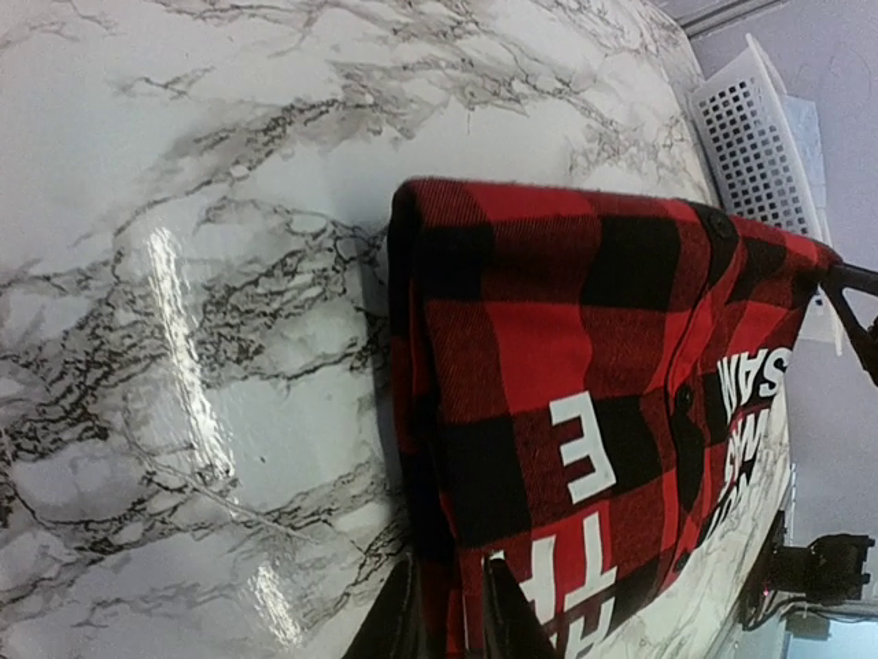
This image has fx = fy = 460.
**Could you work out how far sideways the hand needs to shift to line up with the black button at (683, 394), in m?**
0.112 right

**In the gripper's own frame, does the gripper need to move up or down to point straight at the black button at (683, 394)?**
down

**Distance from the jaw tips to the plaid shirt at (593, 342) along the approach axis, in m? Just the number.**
0.086

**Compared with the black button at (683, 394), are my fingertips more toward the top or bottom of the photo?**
bottom

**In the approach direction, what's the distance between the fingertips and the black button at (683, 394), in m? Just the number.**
0.110

